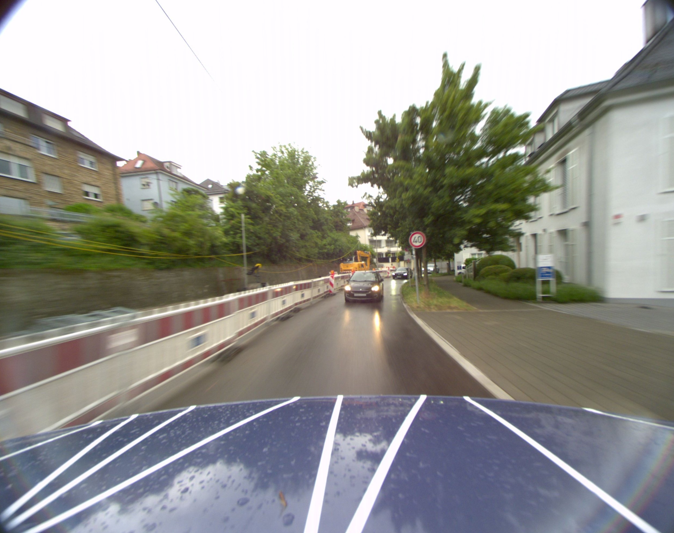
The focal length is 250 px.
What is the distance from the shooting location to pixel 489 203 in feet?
24.4

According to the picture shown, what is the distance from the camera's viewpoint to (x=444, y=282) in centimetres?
2159

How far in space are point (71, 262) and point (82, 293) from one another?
4.02 ft

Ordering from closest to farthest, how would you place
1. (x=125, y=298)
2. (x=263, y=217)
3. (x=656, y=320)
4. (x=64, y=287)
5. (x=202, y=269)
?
(x=656, y=320) < (x=64, y=287) < (x=125, y=298) < (x=202, y=269) < (x=263, y=217)

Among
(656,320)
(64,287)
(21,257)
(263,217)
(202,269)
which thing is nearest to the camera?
(656,320)

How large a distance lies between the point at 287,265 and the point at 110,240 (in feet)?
52.2

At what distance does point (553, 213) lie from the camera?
445 inches

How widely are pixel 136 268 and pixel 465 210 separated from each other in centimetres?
1415

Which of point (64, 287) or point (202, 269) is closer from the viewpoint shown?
point (64, 287)

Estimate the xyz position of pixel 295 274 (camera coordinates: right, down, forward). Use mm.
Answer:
(-4584, 937, 27178)

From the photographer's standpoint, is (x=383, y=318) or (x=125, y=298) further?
(x=125, y=298)

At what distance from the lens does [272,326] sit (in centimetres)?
724

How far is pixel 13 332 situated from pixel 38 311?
0.83 meters

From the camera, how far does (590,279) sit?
28.0 feet

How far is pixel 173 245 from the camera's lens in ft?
43.4

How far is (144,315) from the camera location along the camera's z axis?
1133cm

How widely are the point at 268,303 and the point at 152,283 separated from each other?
9.04 metres

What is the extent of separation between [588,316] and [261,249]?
782 inches

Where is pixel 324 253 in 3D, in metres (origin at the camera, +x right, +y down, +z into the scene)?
(-1.79, -1.75, 34.12)

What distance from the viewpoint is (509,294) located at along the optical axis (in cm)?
990

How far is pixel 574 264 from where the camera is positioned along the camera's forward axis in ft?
31.7

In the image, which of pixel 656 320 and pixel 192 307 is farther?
pixel 192 307

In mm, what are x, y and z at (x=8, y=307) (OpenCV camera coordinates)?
(-9768, 1220, 7441)
